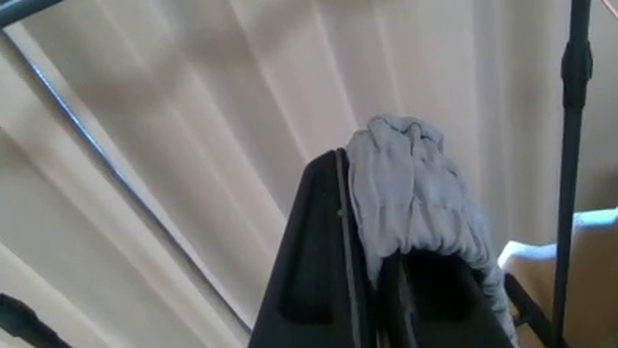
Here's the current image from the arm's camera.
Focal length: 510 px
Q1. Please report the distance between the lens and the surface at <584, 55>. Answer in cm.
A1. 58.4 cm

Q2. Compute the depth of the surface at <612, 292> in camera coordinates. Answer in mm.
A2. 1172 mm

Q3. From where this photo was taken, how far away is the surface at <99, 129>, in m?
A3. 0.723 m

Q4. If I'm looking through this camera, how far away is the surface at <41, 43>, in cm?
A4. 62.9 cm

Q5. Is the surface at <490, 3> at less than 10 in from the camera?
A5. No

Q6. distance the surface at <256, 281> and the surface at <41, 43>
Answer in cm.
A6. 64.4 cm

